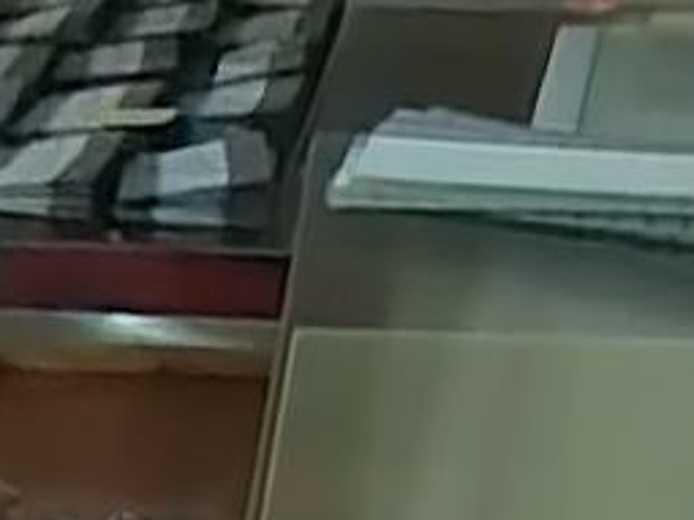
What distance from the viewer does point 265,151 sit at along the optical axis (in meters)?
0.913

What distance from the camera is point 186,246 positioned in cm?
82.7

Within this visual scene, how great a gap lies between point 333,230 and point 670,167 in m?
0.107

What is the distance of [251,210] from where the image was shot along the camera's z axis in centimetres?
82.3

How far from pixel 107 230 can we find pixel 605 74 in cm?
27.7

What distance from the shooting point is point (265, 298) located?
0.836 m

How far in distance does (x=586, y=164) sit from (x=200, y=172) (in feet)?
1.180

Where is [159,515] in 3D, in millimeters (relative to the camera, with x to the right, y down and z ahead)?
(-124, 169, 1077)

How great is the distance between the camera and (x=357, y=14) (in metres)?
1.279

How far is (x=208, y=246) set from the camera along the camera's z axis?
82.3cm

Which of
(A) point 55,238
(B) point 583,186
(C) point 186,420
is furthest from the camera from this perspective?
(C) point 186,420

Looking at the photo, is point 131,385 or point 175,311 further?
point 131,385

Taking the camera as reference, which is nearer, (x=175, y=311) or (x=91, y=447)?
(x=175, y=311)

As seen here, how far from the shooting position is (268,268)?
2.688ft

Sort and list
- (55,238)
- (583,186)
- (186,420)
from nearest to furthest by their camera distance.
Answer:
(583,186)
(55,238)
(186,420)

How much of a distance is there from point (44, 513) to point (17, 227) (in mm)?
300

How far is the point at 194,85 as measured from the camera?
1004 mm

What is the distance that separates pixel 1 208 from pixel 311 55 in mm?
272

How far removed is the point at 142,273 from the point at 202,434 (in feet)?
1.380

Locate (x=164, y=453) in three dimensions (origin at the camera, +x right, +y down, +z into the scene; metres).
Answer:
(-0.141, 0.149, 1.259)

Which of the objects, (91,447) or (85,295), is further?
(91,447)

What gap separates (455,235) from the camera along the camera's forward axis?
0.528 metres

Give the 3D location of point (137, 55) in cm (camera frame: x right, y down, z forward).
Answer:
(-13.8, -13.4, 108.1)
